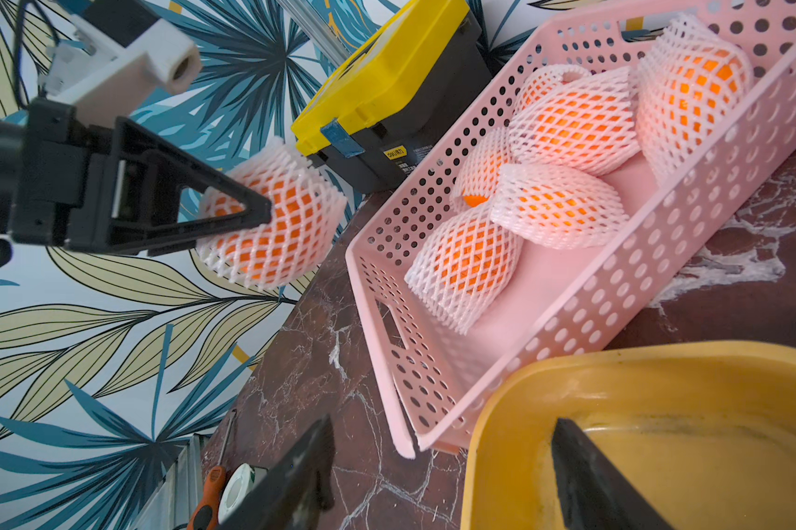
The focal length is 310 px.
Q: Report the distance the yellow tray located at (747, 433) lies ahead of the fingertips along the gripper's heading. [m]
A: Approx. 0.038 metres.
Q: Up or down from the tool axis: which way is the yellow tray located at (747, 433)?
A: Down.
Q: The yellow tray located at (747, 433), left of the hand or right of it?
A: Right.
